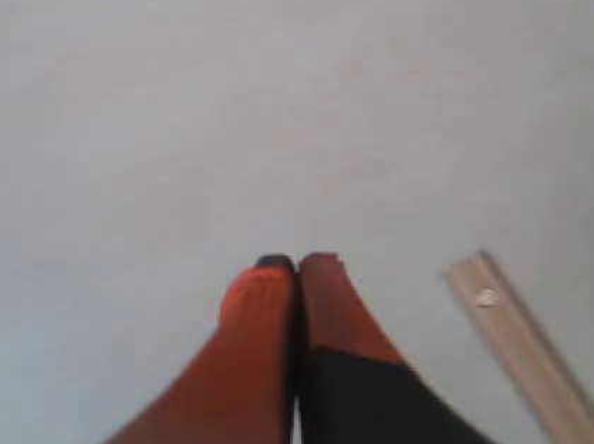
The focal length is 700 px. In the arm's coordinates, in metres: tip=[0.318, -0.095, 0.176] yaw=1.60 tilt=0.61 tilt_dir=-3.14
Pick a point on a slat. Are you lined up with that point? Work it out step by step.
Slat: pixel (576, 427)
Spot straight below the gripper: (287, 303)
Offset right in the picture ≈ 0.117 m
Offset up in the picture ≈ -0.047 m
Picture right, in the arm's axes = (cos(yaw), sin(yaw)) = (cos(1.60), sin(1.60)) = (-0.029, 1.000)
Picture up, in the arm's axes = (-sin(yaw), cos(yaw)) = (-1.000, -0.029)
Move = offset right × picture right + offset up × picture up = 0.117 × (-0.029, 1.000) + (-0.047) × (-1.000, -0.029) = (0.044, 0.118) m
Target = tip + move = (0.318, -0.095) + (0.044, 0.118) = (0.362, 0.023) m
Distance to move = √(0.044² + 0.118²) = 0.126 m
Lined up (within 0.02 m)? 0.126 ≥ 0.02, so no
